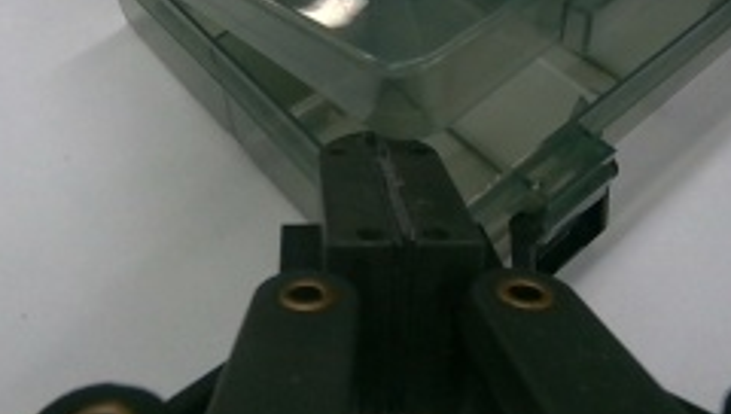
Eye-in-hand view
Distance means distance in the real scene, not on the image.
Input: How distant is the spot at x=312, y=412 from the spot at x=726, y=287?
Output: 0.137 m.
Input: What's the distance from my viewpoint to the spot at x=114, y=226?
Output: 0.163 m.
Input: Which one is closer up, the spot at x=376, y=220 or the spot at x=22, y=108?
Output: The spot at x=376, y=220.
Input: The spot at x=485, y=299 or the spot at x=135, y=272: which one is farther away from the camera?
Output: The spot at x=135, y=272.
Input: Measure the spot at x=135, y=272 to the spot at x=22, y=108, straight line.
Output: 0.066 m.
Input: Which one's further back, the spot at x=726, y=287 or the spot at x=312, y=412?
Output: The spot at x=726, y=287.
